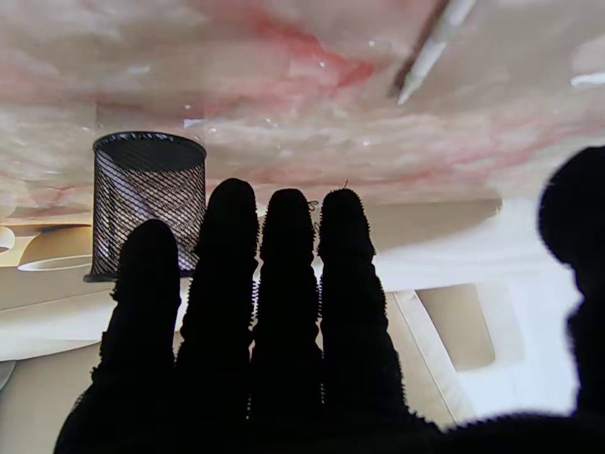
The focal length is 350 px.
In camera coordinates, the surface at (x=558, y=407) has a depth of 50.8 centimeters.
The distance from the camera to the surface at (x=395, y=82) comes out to 19.3 centimeters.
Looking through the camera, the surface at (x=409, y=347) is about 49.9 centimeters away.
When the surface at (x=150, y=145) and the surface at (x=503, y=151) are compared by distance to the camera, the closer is the surface at (x=150, y=145).
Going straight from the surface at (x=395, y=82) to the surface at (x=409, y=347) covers 40.9 centimeters.
